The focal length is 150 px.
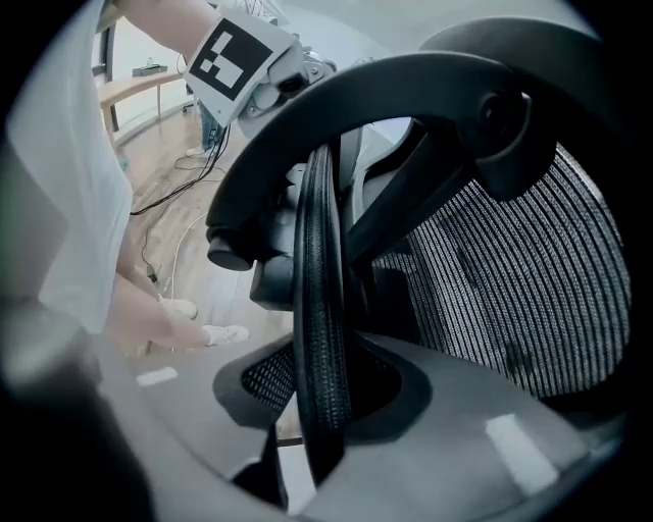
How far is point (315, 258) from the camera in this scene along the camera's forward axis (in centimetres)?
9.0

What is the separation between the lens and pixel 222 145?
4.348 ft

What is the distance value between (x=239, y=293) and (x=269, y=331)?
0.998 feet

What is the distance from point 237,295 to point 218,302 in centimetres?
11.8

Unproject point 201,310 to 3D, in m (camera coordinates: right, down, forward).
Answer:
(-0.720, 0.300, 0.710)

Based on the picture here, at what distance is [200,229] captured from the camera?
89.3 cm

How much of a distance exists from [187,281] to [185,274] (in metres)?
0.05

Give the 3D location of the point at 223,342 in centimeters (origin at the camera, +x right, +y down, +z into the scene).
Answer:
(-57.7, 46.9, 70.0)

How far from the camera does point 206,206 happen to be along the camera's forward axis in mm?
981

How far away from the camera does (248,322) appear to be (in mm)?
818

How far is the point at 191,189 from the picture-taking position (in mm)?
964

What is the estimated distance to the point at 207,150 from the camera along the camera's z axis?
120.6 cm

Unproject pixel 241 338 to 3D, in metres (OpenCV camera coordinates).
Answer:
(-0.493, 0.463, 0.753)

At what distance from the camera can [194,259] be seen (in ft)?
2.62

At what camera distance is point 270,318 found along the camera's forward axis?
893mm
